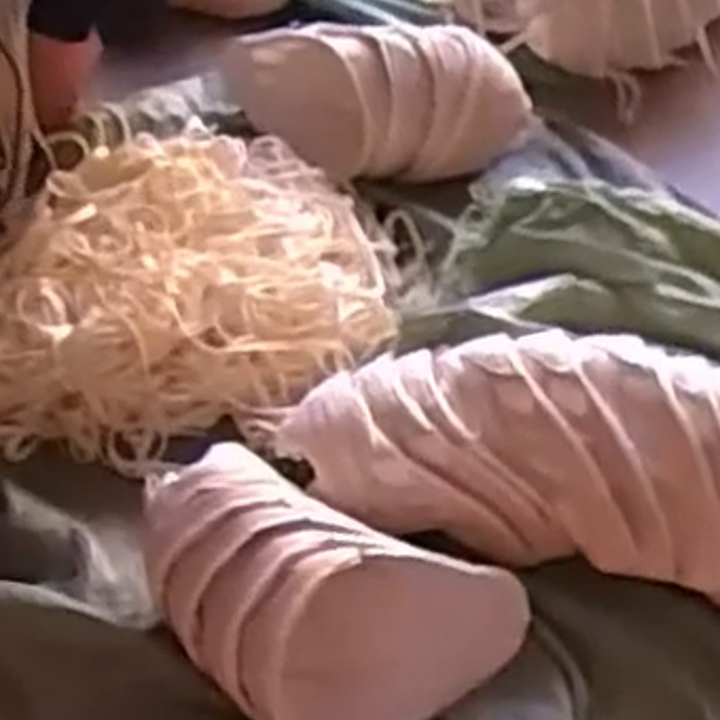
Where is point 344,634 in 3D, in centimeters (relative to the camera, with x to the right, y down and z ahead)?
(-1.1, 19.3, 99.7)

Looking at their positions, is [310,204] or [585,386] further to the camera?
[310,204]

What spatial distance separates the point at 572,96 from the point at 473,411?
614 mm

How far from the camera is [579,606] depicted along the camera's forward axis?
107.6 centimetres

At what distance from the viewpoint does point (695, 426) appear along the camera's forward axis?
104.9 cm

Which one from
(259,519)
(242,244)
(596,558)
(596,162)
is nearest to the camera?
(259,519)

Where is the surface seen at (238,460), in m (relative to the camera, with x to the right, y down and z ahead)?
(-0.091, 0.075, 1.054)

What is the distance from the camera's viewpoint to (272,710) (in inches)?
39.57

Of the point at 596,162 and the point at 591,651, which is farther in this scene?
the point at 596,162

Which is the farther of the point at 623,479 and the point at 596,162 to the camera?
the point at 596,162

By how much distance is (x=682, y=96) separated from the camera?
62.45 inches

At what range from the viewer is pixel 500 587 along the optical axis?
103.0 centimetres

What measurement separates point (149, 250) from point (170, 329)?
0.08m

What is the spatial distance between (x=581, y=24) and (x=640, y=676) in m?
0.73

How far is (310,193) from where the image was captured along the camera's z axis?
1321 millimetres

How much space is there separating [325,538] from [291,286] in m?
0.30

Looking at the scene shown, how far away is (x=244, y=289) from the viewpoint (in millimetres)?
1208

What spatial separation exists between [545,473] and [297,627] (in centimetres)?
23.7

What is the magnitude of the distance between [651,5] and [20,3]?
66.9cm

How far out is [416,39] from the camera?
4.557 feet

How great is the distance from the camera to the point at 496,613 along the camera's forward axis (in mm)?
1034

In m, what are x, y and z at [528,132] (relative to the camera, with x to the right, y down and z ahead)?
(0.170, -0.231, 1.445)

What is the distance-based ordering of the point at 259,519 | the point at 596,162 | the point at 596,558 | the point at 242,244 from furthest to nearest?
the point at 596,162 > the point at 242,244 > the point at 596,558 > the point at 259,519
